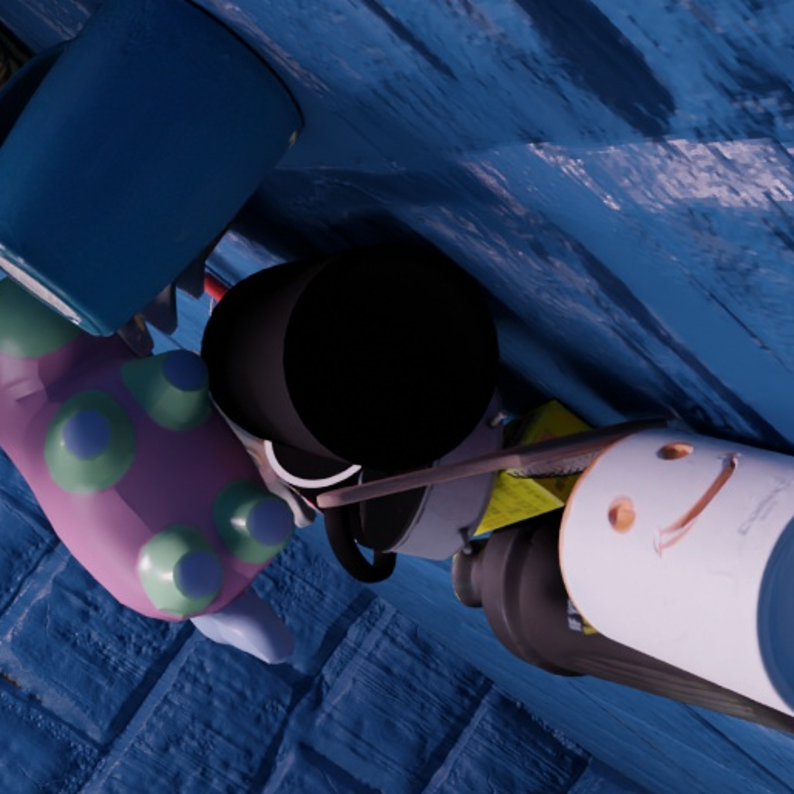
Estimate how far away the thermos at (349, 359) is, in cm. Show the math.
Edge pixels: (202, 355), (500, 355)
Real size parallel to the image plane ~ 13.2 cm
Apparent size = 500 - 202 = 298 px
Focal length ~ 1420 px
Depth = focal length * real size / apparent size = 1420 * 13.2 / 298 = 62.9 cm
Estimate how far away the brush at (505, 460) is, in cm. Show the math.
Edge pixels: (314, 500), (666, 425)
Real size parallel to the image plane ~ 13.9 cm
Apparent size = sqrt((666 - 314)**2 + (500 - 425)**2) = 360 px
Depth = focal length * real size / apparent size = 1420 * 13.9 / 360 = 54.8 cm
